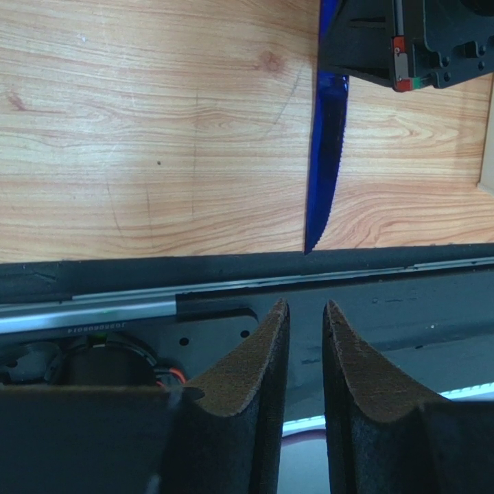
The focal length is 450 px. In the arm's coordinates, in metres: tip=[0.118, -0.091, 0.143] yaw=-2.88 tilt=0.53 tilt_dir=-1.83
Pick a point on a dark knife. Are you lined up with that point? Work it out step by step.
Dark knife: at (331, 91)
Going straight down, the gripper lands at: (242, 191)
Gap right in the image ≈ 0.055 m
Gap up in the image ≈ 0.059 m
Image right, in the arm's axes = (cos(yaw), sin(yaw)) = (cos(-2.88), sin(-2.88)) = (-0.966, -0.259)
Image up, in the arm's axes = (-sin(yaw), cos(yaw)) = (0.259, -0.966)
Move = gap right × image right + gap up × image up = 0.055 × (-0.966, -0.259) + 0.059 × (0.259, -0.966) = (-0.038, -0.071) m
Target = tip + move = (0.118, -0.091) + (-0.038, -0.071) = (0.080, -0.162) m
Distance to move = √((-0.038)² + (-0.071)²) = 0.081 m
Lined up (within 0.02 m)? 0.081 ≥ 0.02, so no
